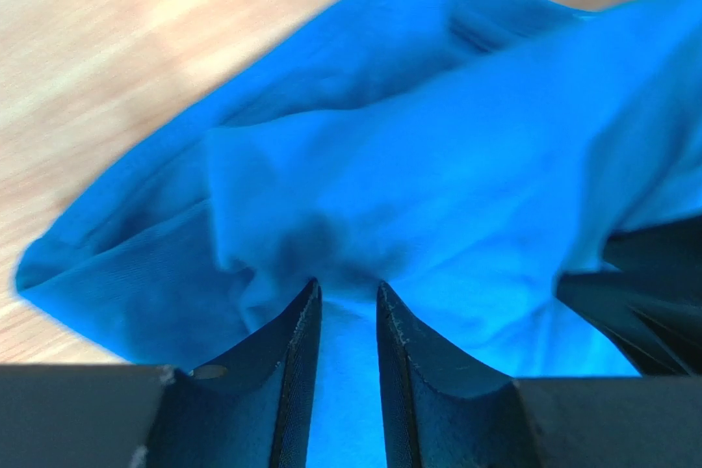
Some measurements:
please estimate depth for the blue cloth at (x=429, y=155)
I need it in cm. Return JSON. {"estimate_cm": 14.4}
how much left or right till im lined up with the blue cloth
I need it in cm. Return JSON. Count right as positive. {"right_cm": 2.8}
